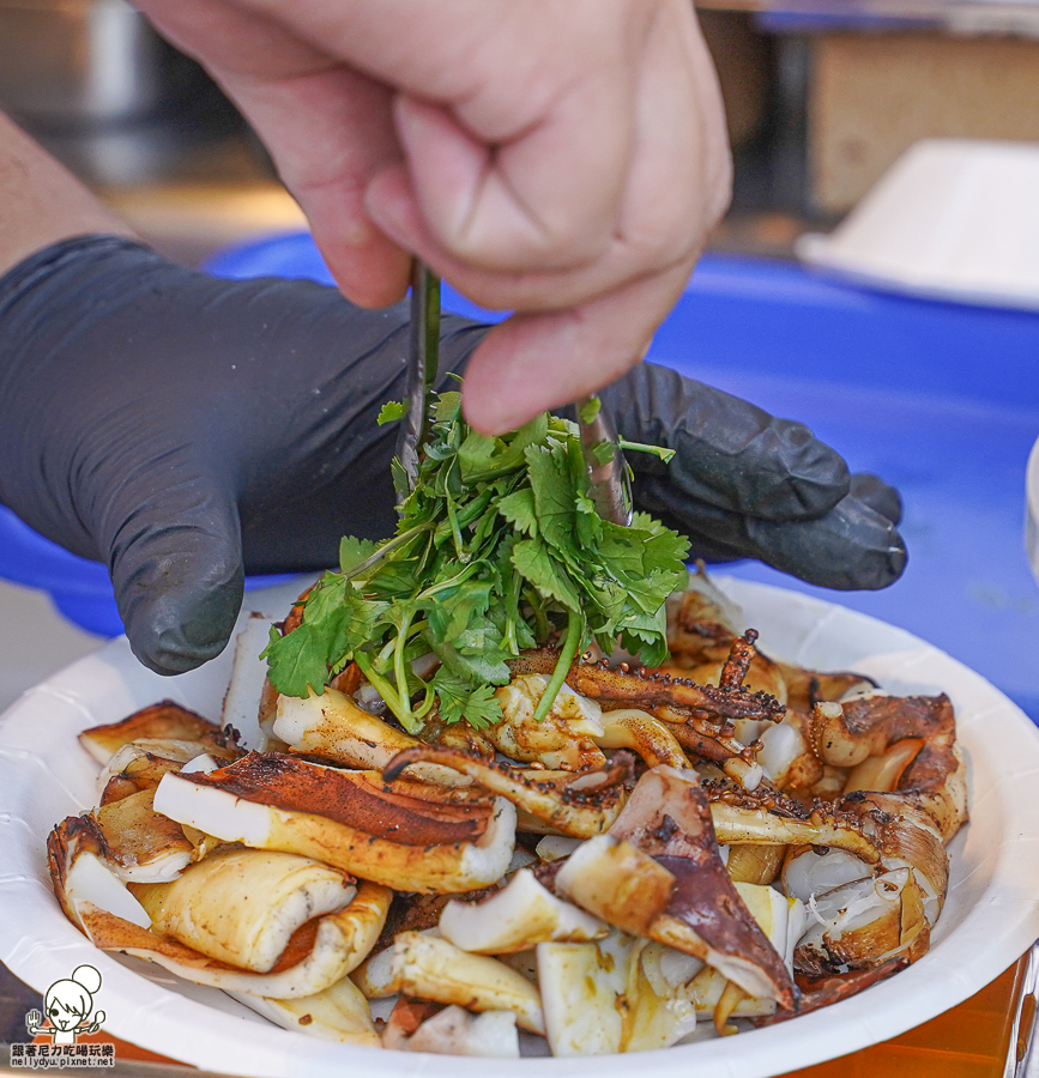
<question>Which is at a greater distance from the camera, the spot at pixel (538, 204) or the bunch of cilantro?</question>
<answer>The bunch of cilantro.</answer>
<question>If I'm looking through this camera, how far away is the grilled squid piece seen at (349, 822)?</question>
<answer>13.5 in.</answer>
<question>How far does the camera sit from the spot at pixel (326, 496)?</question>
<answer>18.9 in.</answer>
